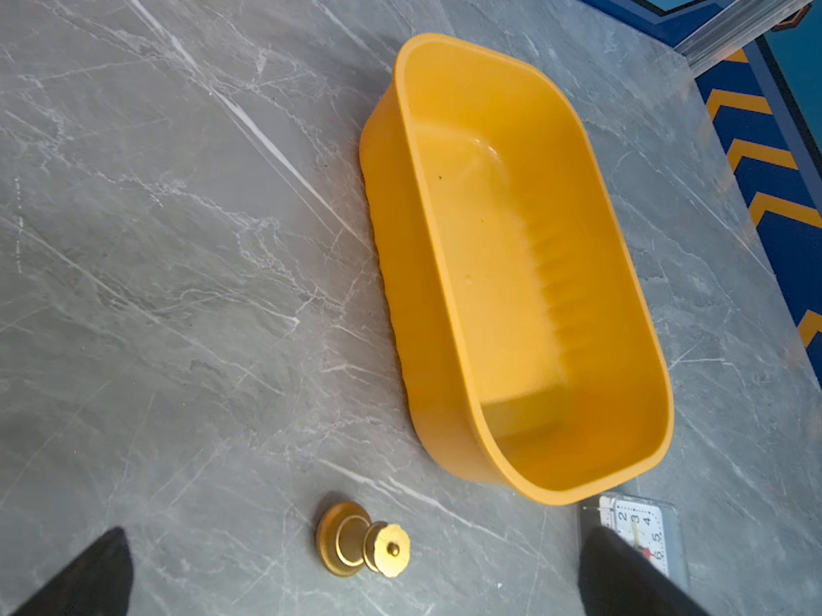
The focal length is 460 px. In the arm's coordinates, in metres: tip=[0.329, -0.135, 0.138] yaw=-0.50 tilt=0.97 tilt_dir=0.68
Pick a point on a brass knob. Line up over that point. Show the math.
Brass knob: pixel (355, 543)
Spot straight below the gripper: (211, 531)
Gap right in the image ≈ 0.058 m
Gap up in the image ≈ -0.006 m
Image right, in the arm's axes = (cos(yaw), sin(yaw)) = (cos(-0.50), sin(-0.50)) = (0.878, -0.479)
Image up, in the arm's axes = (-sin(yaw), cos(yaw)) = (0.479, 0.878)
Move = gap right · image right + gap up · image up = 0.058 · (0.878, -0.479) + (-0.006) · (0.479, 0.878) = (0.048, -0.033) m
Target = tip + move = (0.329, -0.135) + (0.048, -0.033) = (0.377, -0.168) m
Length of the move = √(0.048² + (-0.033)²) = 0.058 m
Lined up already (within 0.02 m)? 0.058 ≥ 0.02, so no
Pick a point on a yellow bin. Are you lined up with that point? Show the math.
Yellow bin: pixel (525, 336)
Spot straight below the gripper: (211, 531)
Gap right in the image ≈ 0.202 m
Gap up in the image ≈ 0.109 m
Image right, in the arm's axes = (cos(yaw), sin(yaw)) = (cos(-0.50), sin(-0.50)) = (0.878, -0.479)
Image up, in the arm's axes = (-sin(yaw), cos(yaw)) = (0.479, 0.878)
Move = gap right · image right + gap up · image up = 0.202 · (0.878, -0.479) + 0.109 · (0.479, 0.878) = (0.230, -0.001) m
Target = tip + move = (0.329, -0.135) + (0.230, -0.001) = (0.559, -0.136) m
Length of the move = √(0.230² + (-0.001)²) = 0.230 m
Lined up (within 0.02 m)? 0.230 ≥ 0.02, so no
